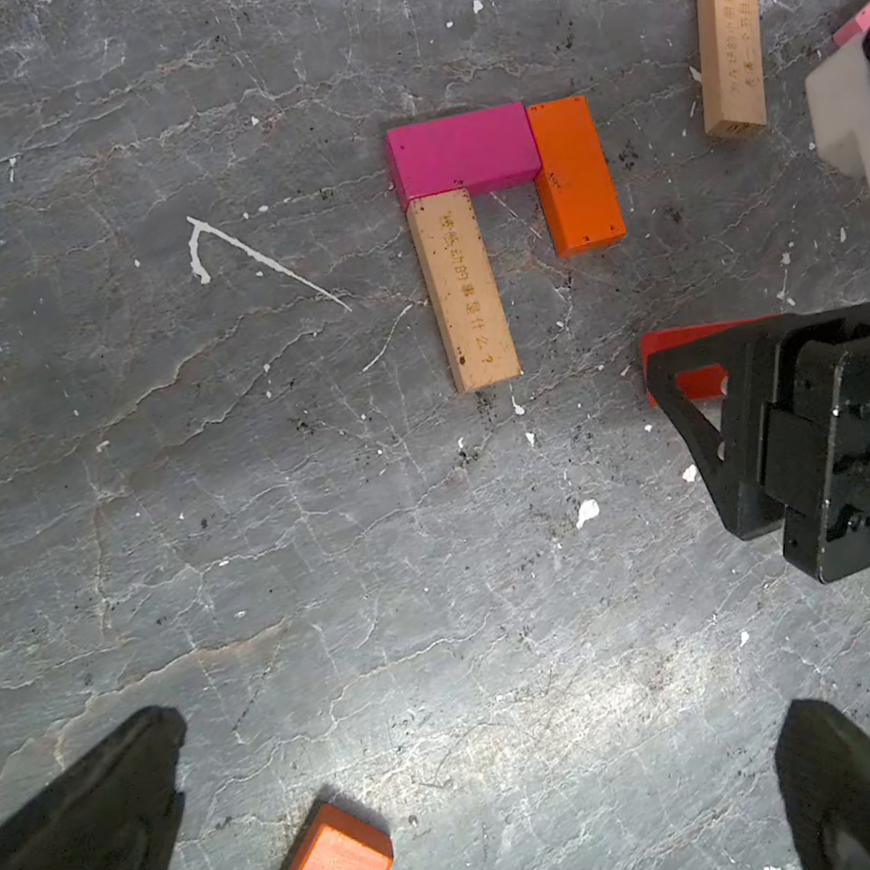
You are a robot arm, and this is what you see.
Prompt: What does the magenta block at (470, 151) measure across in meters?
Response: Close to 0.031 m.

Prompt: What's your best estimate of how long the magenta block at (470, 151) is in meters?
Response: Probably 0.061 m.

Prompt: How far are the magenta block at (470, 151) and the tan block at (444, 224) from each other in meters?
Response: Looks like 0.032 m.

